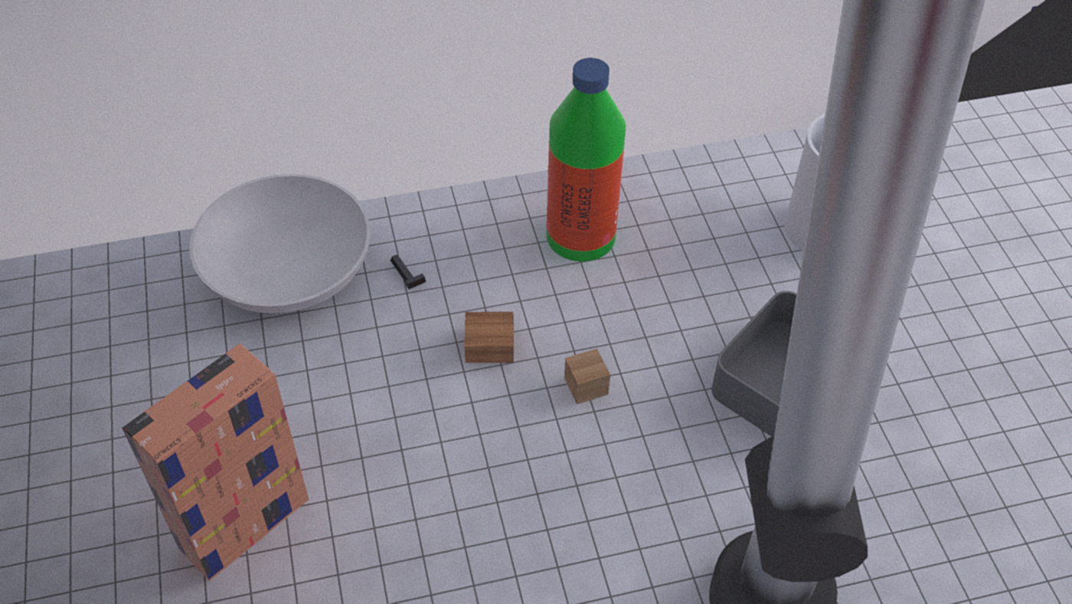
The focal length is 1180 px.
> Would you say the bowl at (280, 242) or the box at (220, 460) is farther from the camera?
the bowl
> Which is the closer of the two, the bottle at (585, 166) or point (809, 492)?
point (809, 492)
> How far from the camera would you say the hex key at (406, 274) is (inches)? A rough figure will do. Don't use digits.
forty-two inches
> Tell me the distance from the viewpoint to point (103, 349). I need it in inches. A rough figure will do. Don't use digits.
forty inches
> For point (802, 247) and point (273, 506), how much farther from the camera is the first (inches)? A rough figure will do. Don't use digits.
eight inches
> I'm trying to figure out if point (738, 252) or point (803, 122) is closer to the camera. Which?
point (738, 252)
